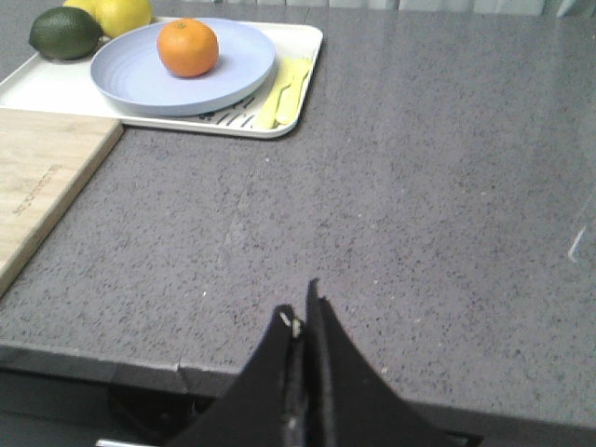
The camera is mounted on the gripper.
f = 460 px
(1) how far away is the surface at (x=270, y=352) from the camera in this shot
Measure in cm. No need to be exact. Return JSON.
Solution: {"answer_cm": 9}
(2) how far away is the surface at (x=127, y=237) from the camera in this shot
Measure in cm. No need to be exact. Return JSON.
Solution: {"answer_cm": 40}
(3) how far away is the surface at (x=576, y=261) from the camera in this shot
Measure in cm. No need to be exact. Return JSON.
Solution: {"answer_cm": 37}
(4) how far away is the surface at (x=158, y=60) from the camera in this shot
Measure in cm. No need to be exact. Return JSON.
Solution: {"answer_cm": 62}
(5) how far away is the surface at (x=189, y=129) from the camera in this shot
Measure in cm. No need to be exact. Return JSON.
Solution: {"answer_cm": 51}
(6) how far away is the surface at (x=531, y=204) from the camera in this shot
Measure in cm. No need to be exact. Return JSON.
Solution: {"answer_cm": 42}
